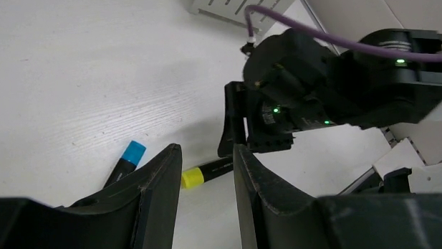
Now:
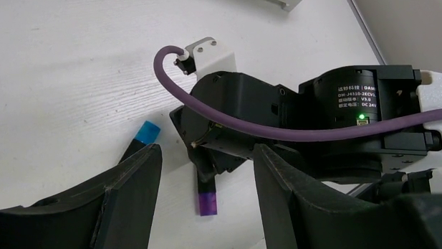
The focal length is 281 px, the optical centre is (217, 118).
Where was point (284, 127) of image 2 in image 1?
moved
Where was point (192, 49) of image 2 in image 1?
moved
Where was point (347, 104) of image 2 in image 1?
moved
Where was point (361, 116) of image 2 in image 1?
moved
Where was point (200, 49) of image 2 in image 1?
moved
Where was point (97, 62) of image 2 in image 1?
[84, 88]
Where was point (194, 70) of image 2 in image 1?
moved
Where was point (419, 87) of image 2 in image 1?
moved
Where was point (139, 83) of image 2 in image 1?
[124, 106]
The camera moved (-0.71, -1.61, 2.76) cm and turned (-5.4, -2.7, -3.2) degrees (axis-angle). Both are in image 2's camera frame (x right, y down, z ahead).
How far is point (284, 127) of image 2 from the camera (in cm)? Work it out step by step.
In image 1: it moved, so can't triangulate
Depth by eye ≈ 21.8 cm
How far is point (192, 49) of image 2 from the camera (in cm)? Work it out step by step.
In image 1: it moved, so can't triangulate
Depth by eye ≈ 30.3 cm
